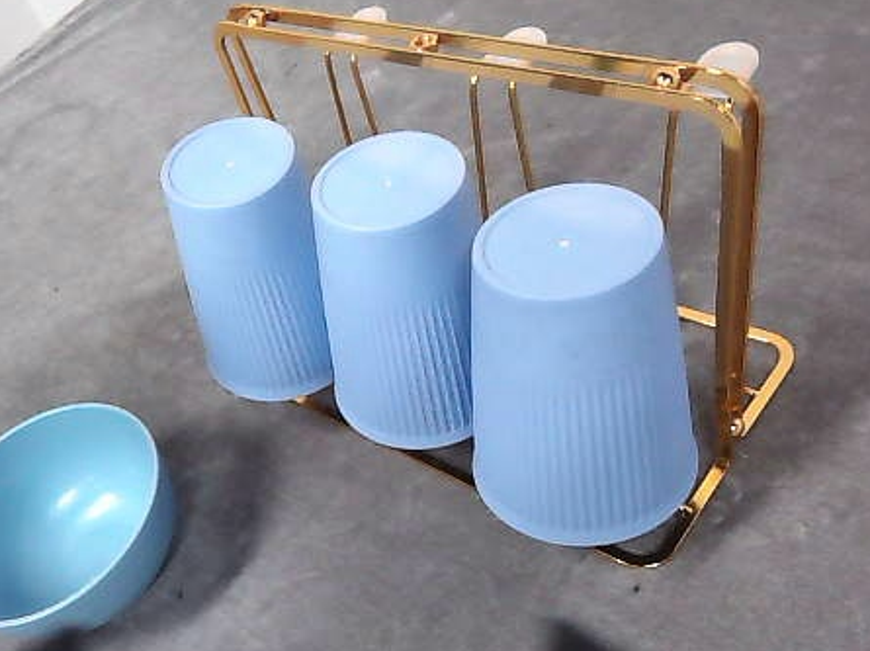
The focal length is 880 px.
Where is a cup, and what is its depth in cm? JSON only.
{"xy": [233, 178], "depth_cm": 34.8}
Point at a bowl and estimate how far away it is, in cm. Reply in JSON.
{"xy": [51, 530], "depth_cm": 45.7}
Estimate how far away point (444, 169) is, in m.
0.312
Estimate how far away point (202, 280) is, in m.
0.375
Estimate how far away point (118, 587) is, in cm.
38.7
